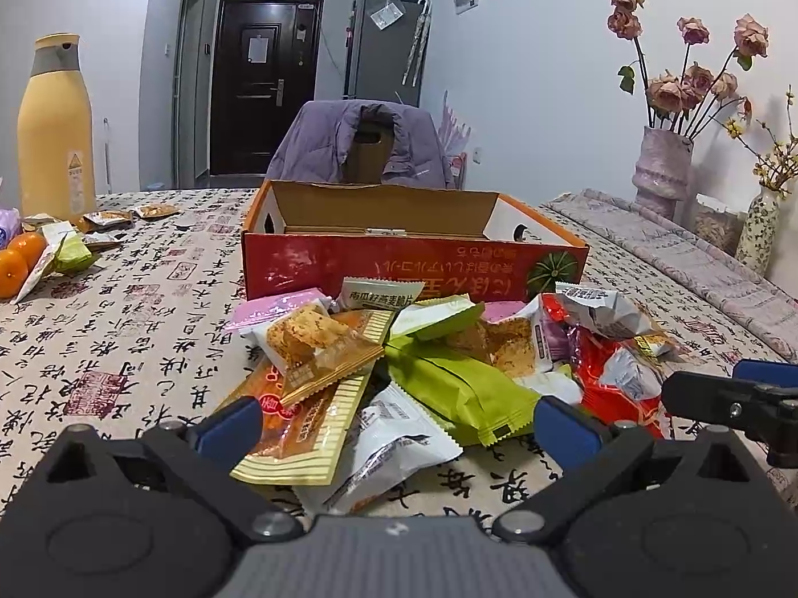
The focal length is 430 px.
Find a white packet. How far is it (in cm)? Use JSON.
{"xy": [359, 292], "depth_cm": 30.3}
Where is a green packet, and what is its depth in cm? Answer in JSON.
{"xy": [486, 408], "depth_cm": 20.9}
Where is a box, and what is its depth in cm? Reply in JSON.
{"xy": [483, 246], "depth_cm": 36.5}
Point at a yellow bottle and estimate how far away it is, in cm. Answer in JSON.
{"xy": [55, 112], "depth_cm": 42.7}
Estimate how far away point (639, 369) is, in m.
0.24
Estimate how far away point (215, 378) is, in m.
0.26
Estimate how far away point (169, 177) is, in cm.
307.7
